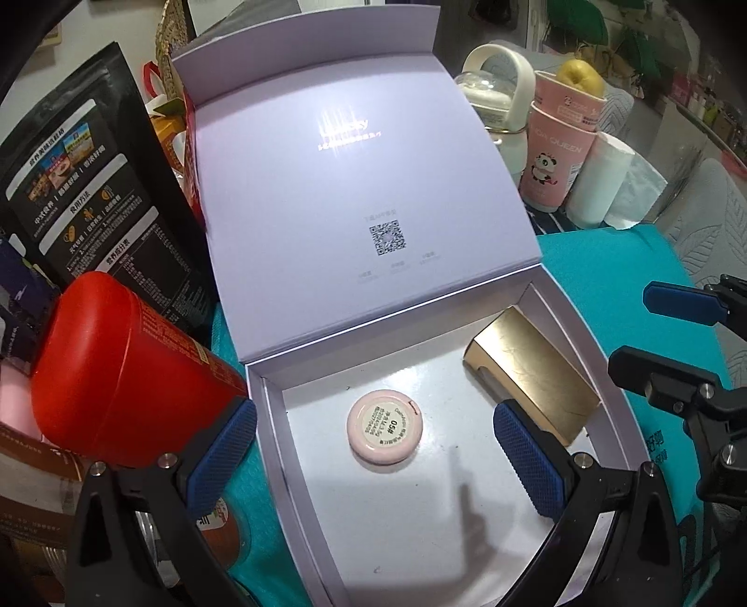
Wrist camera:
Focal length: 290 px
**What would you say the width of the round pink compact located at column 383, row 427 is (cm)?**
4.8

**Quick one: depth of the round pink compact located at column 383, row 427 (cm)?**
17.0

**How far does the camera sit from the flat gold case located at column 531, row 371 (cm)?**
16.3

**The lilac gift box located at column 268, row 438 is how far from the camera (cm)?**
15.2

